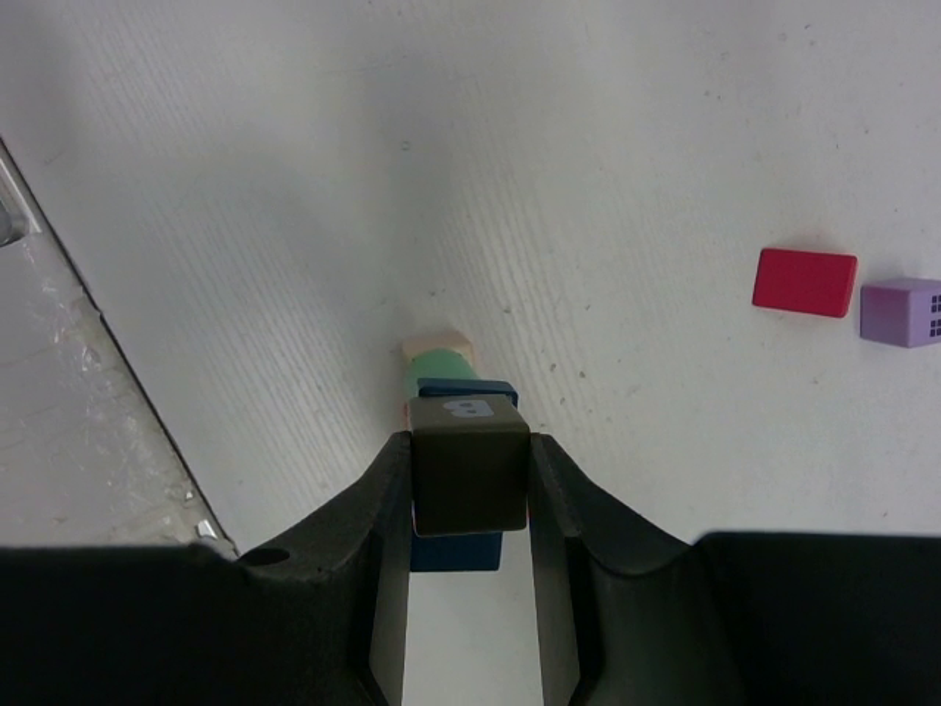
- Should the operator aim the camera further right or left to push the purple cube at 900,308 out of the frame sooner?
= left
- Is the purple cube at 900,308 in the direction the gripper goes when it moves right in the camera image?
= yes
